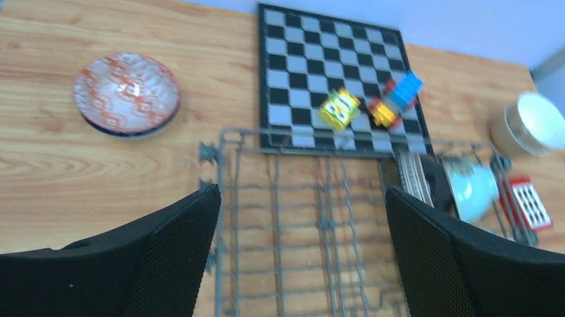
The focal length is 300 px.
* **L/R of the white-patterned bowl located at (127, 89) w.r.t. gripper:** left
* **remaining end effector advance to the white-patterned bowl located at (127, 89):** 24.7 cm
